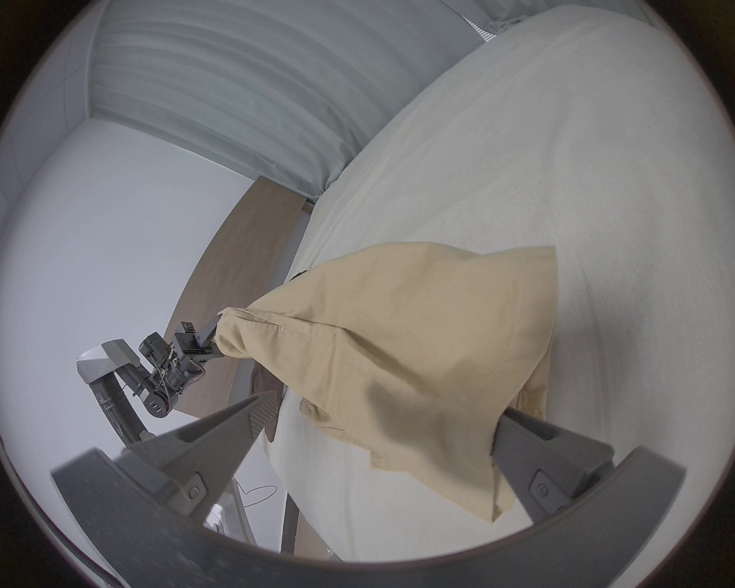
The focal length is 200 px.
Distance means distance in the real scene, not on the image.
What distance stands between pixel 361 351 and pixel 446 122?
0.498 m

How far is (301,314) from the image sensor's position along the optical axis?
0.236m

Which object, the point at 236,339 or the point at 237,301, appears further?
the point at 237,301

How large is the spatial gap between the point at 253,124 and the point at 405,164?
1.158 meters

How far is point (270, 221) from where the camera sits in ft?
3.759

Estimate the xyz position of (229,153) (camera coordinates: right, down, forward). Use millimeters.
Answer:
(-938, -954, 996)

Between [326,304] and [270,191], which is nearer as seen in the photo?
[326,304]

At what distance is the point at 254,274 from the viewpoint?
1.006m

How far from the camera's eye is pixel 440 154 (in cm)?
30.7

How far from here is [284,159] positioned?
43.31 inches

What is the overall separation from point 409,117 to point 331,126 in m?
0.550

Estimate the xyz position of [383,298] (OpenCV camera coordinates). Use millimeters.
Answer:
(14, 3, 178)

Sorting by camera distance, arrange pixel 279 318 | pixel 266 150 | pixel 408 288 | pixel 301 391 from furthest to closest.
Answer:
pixel 266 150
pixel 279 318
pixel 301 391
pixel 408 288

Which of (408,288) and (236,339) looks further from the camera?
(236,339)

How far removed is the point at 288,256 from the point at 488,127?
1.167 meters

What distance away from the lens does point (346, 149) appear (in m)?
1.008

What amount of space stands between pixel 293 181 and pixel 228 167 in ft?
1.686

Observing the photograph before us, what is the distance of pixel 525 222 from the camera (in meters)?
0.145

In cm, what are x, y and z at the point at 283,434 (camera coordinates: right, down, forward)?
(-20.1, 33.5, 39.2)

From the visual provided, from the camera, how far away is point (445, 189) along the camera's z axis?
26.0 centimetres

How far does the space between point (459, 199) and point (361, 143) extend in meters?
1.082

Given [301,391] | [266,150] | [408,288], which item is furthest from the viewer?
[266,150]

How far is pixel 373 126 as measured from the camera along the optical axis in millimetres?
884
